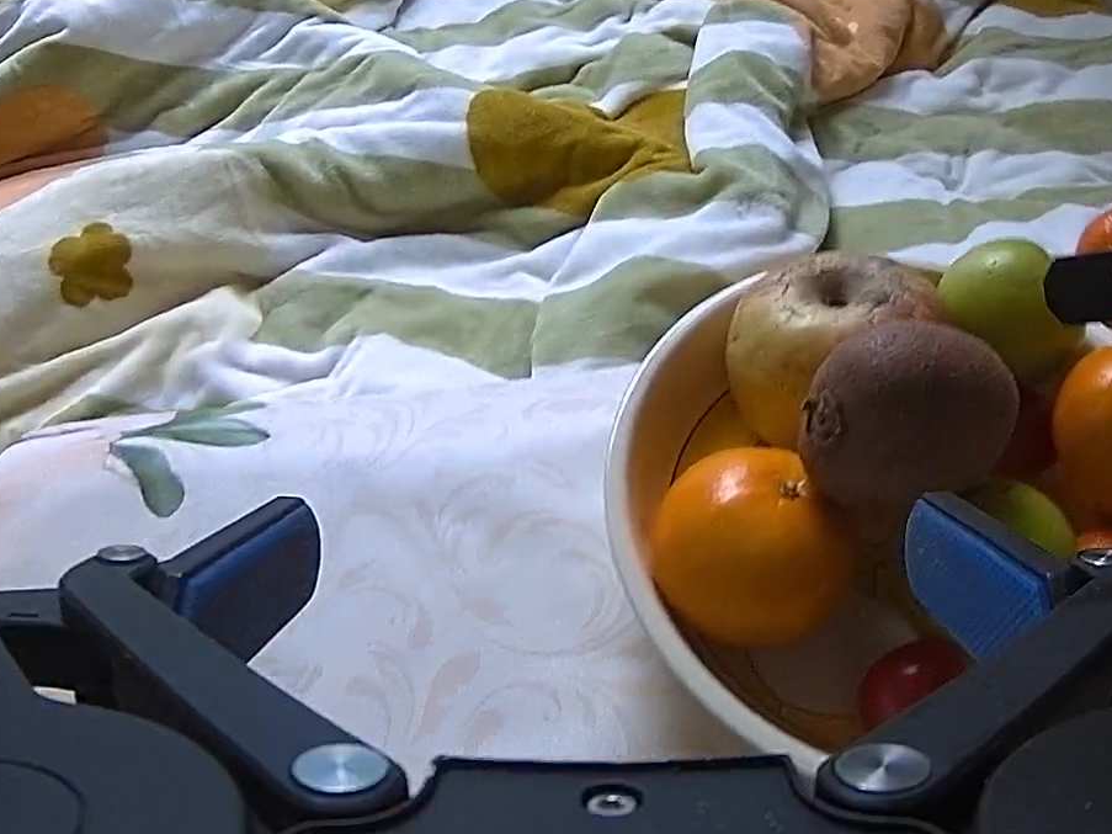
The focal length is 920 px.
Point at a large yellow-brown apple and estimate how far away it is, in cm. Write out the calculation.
Pixel: (813, 304)
Endpoints: (732, 400), (897, 264)
Size in pixels = √((897 − 732)² + (400 − 264)²) = 214 px
Physical size ≈ 6.7 cm
Depth = focal length × physical size ÷ size in pixels = 920 × 6.7 ÷ 214 = 28.8 cm
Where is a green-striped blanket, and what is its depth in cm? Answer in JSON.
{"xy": [376, 126], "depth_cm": 67.5}
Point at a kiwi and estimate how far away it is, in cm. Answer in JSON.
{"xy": [909, 410], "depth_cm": 21.5}
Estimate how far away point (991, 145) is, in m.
0.77
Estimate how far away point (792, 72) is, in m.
0.74
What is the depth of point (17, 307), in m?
0.55
